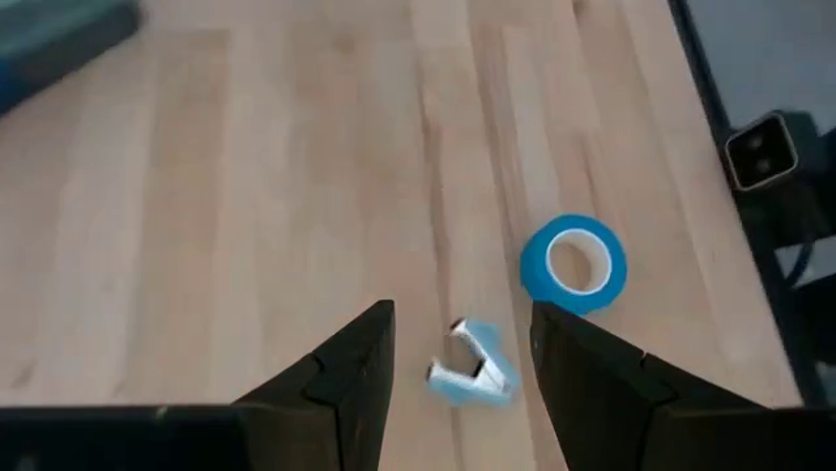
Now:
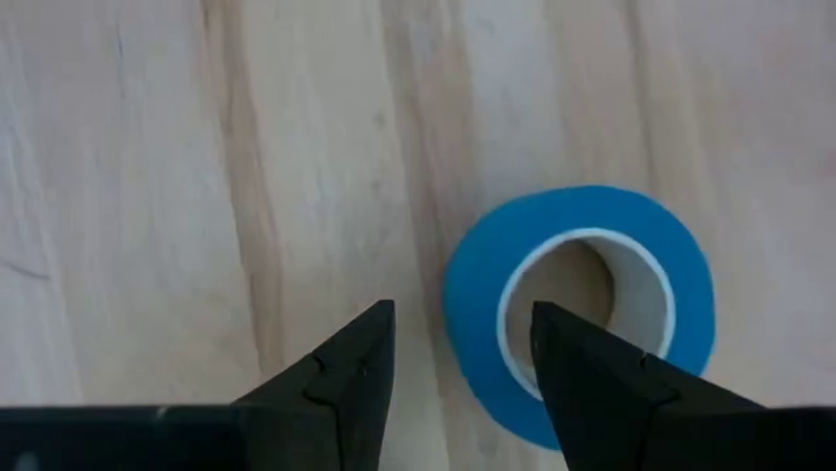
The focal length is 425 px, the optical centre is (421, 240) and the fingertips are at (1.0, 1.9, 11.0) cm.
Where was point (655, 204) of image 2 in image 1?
[597, 221]
